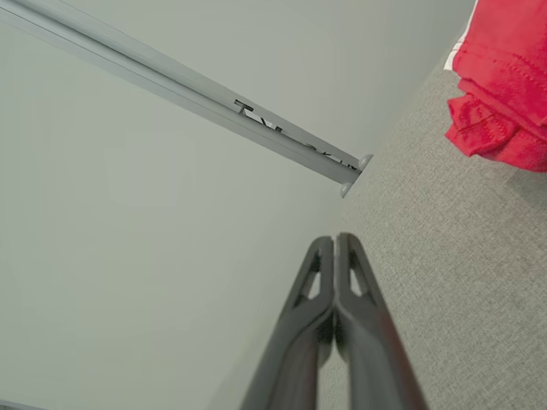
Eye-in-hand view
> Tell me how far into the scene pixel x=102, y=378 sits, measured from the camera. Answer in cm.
109.0cm
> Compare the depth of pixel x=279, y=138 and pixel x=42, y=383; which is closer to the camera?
pixel x=279, y=138
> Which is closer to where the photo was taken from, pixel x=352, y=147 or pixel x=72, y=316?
pixel x=352, y=147
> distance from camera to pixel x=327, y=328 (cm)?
7.9cm
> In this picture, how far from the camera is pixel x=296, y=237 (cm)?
87.1cm
